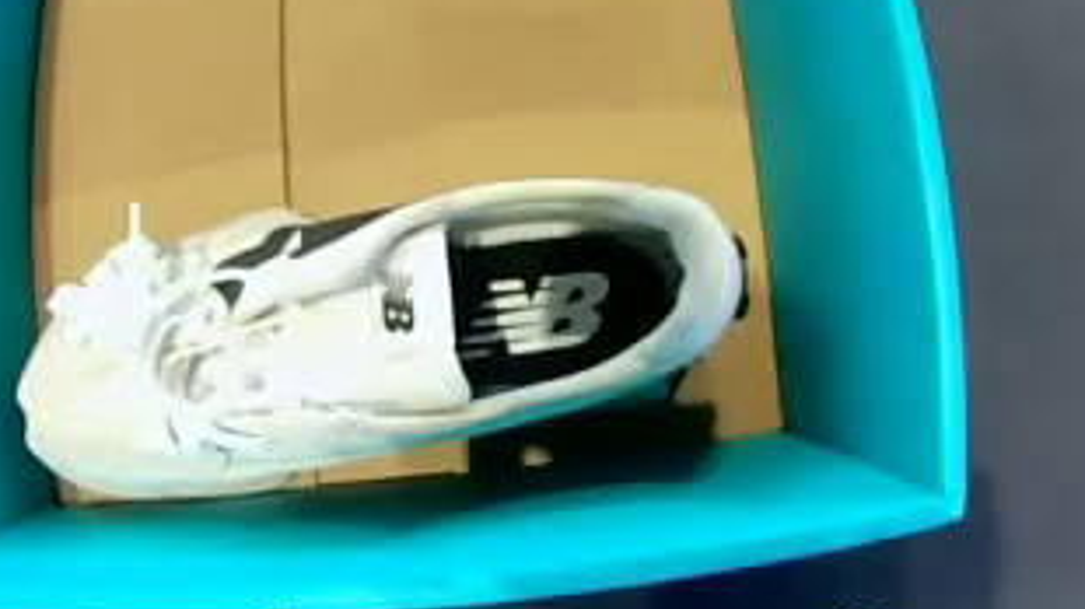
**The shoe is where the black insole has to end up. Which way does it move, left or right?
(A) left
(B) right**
A

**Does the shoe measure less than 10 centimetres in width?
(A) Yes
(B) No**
A

